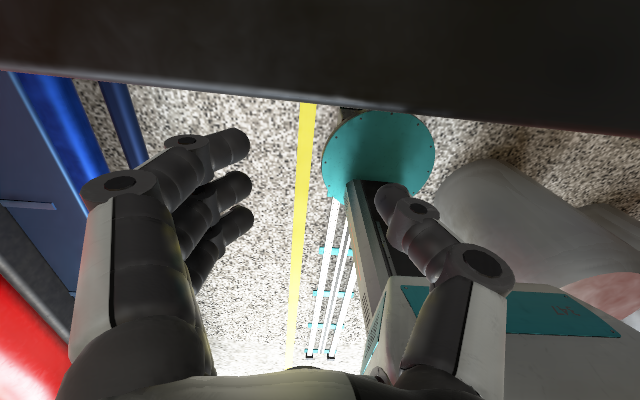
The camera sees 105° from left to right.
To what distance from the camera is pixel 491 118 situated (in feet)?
0.84

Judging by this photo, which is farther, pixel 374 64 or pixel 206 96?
pixel 206 96

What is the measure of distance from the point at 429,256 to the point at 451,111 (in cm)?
21.0

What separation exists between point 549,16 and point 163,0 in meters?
0.32

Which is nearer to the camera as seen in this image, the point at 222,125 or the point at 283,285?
the point at 222,125

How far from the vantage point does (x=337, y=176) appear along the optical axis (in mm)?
972

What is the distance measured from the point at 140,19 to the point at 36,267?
1.42m

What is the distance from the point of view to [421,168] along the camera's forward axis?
0.96 metres

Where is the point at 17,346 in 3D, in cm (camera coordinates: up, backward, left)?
(-61.7, -104.1, 127.5)

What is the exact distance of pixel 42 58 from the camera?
21.7 centimetres

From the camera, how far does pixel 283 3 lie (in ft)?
0.65

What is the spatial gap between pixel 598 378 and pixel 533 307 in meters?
0.09

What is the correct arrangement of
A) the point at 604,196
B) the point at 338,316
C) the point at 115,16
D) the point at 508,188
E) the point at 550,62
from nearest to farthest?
the point at 115,16 < the point at 550,62 < the point at 508,188 < the point at 604,196 < the point at 338,316

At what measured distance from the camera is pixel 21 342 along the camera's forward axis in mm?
1052

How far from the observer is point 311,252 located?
1564 millimetres

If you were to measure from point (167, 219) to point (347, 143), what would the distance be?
868mm

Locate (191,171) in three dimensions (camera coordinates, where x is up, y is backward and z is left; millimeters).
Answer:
(10, -88, 46)

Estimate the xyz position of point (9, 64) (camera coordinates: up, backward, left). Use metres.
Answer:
(0.121, -0.221, 0.277)

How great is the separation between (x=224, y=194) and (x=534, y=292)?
46.9 cm

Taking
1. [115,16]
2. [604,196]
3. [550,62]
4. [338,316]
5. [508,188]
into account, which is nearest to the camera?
[115,16]

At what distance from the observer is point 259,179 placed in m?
1.26

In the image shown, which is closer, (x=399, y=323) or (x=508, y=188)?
(x=399, y=323)

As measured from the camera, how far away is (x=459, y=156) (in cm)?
120.5
